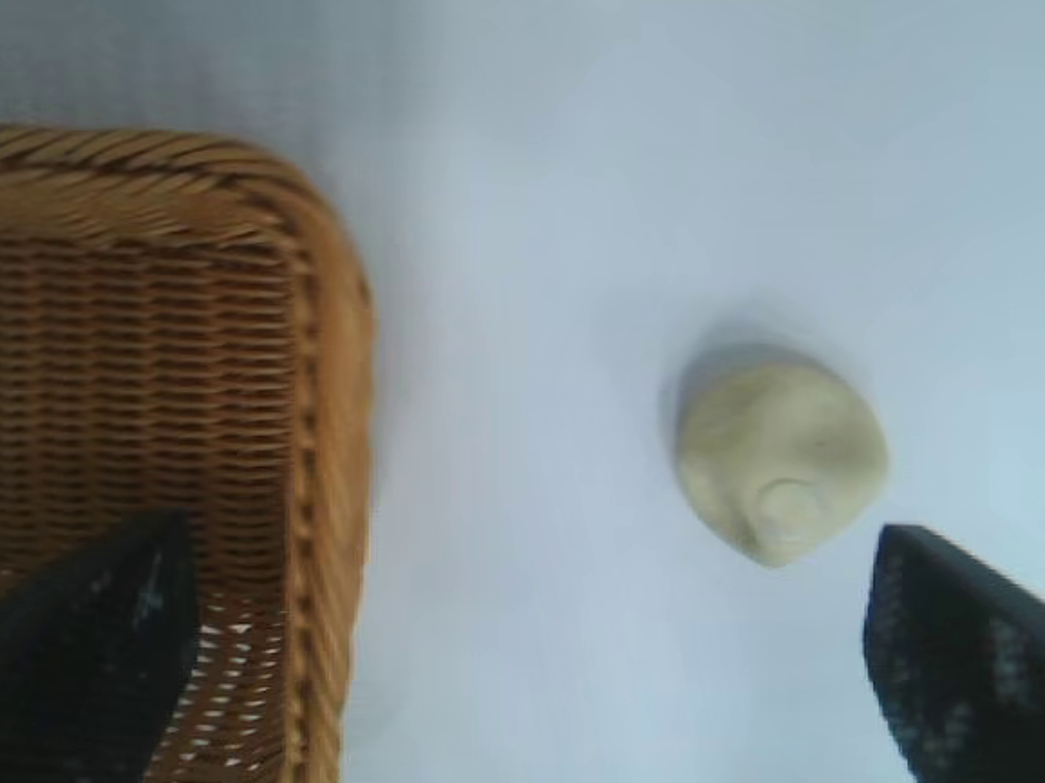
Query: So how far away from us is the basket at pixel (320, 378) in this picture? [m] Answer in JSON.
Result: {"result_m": 0.218}
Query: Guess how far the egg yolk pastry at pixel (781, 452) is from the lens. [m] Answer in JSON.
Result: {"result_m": 0.257}
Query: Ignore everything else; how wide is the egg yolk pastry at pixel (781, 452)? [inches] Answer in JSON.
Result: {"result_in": 2.4}
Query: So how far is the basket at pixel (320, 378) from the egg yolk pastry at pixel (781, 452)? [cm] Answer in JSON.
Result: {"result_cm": 12.8}
